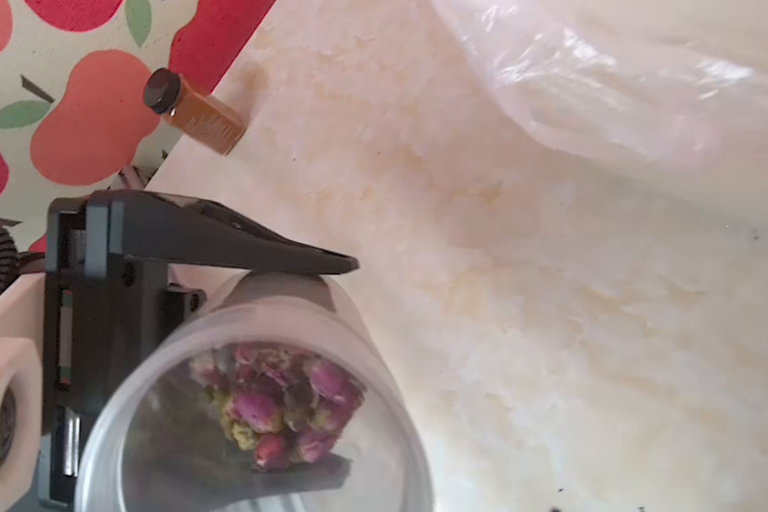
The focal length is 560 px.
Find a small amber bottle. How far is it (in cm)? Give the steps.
Position in the image: (190, 110)
Endpoints: (147, 82), (238, 140)
Span in the image = sqrt((238 - 147)^2 + (140 - 82)^2) = 108 px
Physical span: about 11.2 cm
Depth = focal length * physical span / span in the image = 560 * 11.2 / 108 = 58.1 cm
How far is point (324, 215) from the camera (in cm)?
52.5
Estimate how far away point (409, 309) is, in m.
0.445
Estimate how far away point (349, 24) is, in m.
0.578
